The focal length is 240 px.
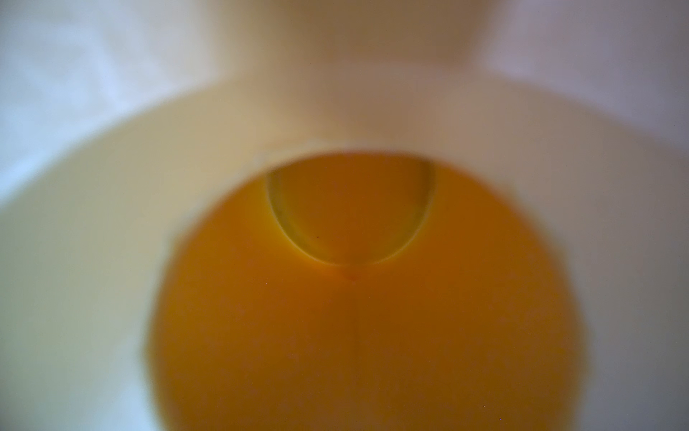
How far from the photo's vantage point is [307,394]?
0.205ft

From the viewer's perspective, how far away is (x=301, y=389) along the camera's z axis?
64 millimetres

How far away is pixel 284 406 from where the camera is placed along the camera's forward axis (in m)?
0.07

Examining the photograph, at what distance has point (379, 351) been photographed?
9.3 centimetres

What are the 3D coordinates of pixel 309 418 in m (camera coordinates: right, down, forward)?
(-0.008, 0.048, 0.058)

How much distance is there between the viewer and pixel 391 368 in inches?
2.73

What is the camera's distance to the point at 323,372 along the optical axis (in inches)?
2.90

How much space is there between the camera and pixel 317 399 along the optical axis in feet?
0.21

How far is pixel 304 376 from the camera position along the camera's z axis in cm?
6.8

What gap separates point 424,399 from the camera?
0.07 m
